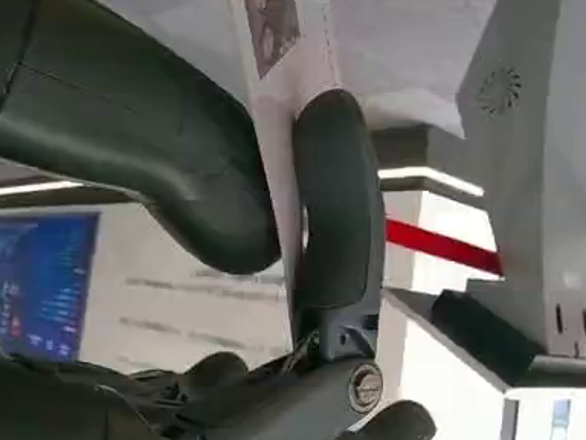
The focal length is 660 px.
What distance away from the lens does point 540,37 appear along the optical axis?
4.045 feet

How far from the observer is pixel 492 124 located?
4.201 feet

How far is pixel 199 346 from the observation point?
12.740 feet

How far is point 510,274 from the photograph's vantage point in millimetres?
1170

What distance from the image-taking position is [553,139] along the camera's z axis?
1.20 meters

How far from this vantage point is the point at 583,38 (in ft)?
4.16

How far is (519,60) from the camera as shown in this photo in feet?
4.14

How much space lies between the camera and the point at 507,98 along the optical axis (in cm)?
126.3
